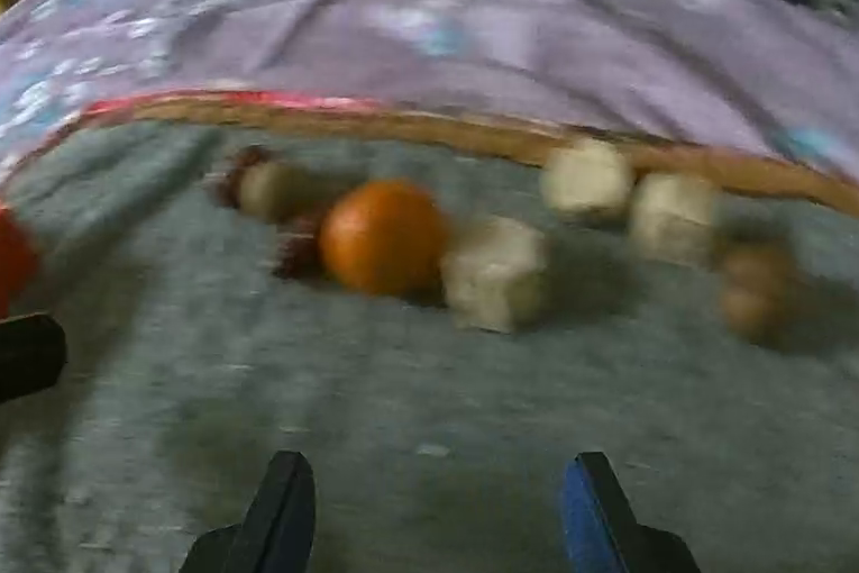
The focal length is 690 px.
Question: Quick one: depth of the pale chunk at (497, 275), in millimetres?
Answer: around 184 millimetres

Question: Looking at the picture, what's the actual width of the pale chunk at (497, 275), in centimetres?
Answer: around 2.9 centimetres

